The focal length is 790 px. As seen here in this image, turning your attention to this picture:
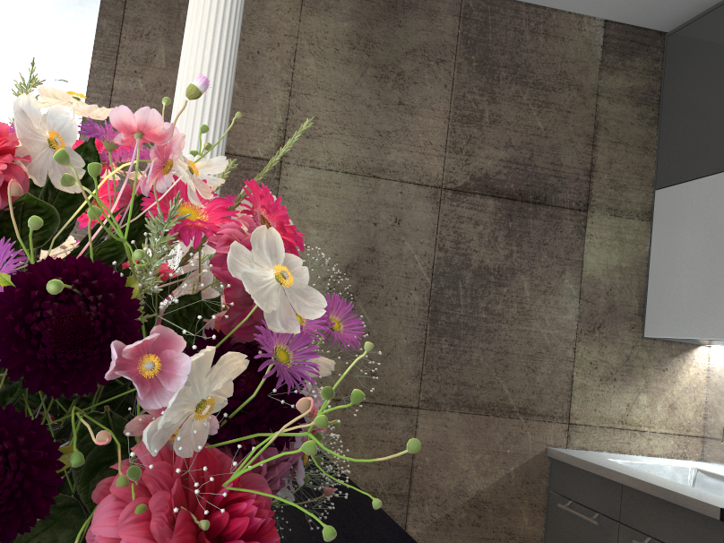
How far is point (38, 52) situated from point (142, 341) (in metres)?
5.68

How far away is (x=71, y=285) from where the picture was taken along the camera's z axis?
1.31ft

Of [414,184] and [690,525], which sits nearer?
[690,525]

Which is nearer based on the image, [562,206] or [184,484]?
[184,484]

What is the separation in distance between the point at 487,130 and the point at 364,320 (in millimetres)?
1073

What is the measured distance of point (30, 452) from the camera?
40 cm

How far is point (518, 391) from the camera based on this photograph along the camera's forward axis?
3691 mm

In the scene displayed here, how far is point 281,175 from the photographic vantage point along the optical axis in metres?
3.50

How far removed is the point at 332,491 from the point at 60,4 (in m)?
4.56

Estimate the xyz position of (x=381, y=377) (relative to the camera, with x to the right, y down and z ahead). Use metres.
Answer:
(0.09, 0.47, 3.55)

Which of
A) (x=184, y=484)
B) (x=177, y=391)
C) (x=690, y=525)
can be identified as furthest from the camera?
(x=690, y=525)

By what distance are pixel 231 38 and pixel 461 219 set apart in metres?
1.71

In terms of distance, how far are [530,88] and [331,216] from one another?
45.7 inches

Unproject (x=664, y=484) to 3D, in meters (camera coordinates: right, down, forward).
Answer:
(1.10, 0.77, 2.92)

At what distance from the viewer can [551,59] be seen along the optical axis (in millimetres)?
3827

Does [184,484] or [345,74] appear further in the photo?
[345,74]

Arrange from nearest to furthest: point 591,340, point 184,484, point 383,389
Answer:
1. point 184,484
2. point 383,389
3. point 591,340

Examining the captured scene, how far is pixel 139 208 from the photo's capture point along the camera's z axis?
1.90 feet

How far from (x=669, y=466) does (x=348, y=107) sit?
7.12 ft

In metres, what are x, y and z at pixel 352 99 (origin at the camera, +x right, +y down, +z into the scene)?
(-0.04, -0.78, 3.60)

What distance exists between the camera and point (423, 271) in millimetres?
3624

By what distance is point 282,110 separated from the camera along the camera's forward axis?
11.6ft

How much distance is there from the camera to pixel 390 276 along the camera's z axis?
359 centimetres
